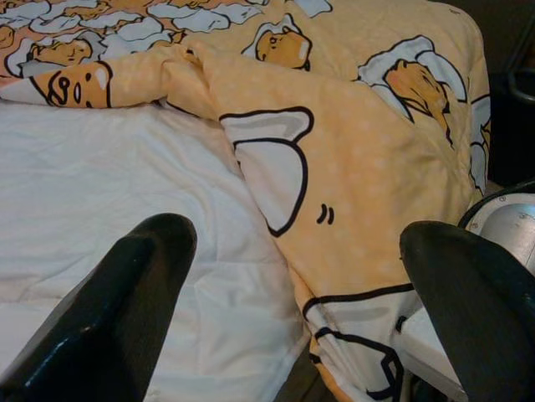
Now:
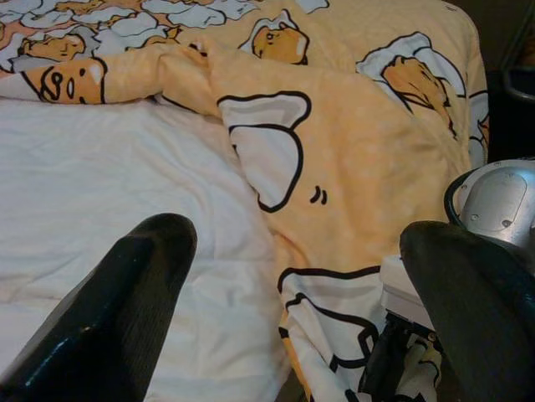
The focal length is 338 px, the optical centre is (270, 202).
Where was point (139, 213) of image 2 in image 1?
[143, 215]
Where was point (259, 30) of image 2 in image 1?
[263, 34]
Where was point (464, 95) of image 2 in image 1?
[465, 99]
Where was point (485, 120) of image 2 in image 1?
[487, 124]
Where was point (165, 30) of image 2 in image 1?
[170, 34]
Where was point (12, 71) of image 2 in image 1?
[21, 76]
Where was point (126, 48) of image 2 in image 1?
[132, 53]
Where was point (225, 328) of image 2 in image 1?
[226, 328]
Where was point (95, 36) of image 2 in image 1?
[102, 41]
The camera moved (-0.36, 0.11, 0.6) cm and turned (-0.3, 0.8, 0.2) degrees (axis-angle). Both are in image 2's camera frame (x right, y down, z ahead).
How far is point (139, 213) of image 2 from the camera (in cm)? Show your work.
In image 1: (143, 215)
Lens distortion: small
Without the rotation = (143, 215) rotated by (0.3, -0.8, -0.2) degrees = (138, 214)
Disparity in x = 138 - 139 = -1 px, too small to triangulate
Estimated depth ≈ 33.7 cm
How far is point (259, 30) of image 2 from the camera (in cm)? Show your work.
In image 1: (263, 34)
Lens distortion: small
Without the rotation = (263, 34) rotated by (0.3, -0.8, -0.2) degrees = (258, 32)
Disparity in y = 32 - 30 = 2 px, too small to triangulate
Estimated depth ≈ 60.1 cm
